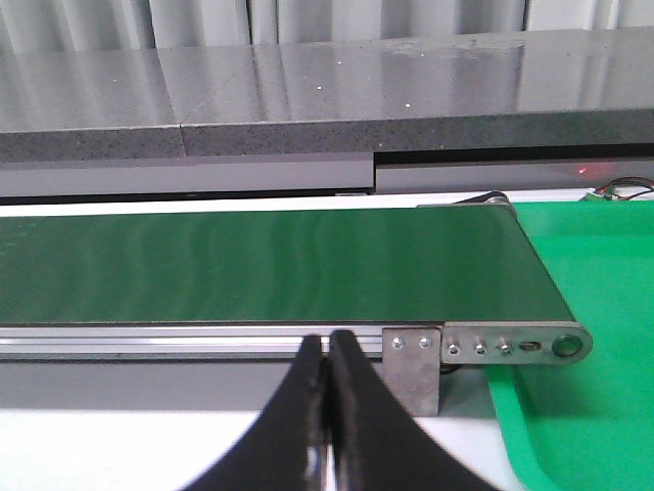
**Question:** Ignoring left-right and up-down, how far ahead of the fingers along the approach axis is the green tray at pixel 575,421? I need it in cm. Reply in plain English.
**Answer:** To be level with the green tray at pixel 575,421, the gripper must still advance 14.8 centimetres.

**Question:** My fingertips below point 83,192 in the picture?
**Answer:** Yes.

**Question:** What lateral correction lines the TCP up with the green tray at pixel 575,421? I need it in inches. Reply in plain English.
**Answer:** Centering the tool tip on the green tray at pixel 575,421 calls for a sideways translation of 5.8 inches to the right.

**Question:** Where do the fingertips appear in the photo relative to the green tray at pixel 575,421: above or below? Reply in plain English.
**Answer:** The fingertips appear above the green tray at pixel 575,421 in the photo.

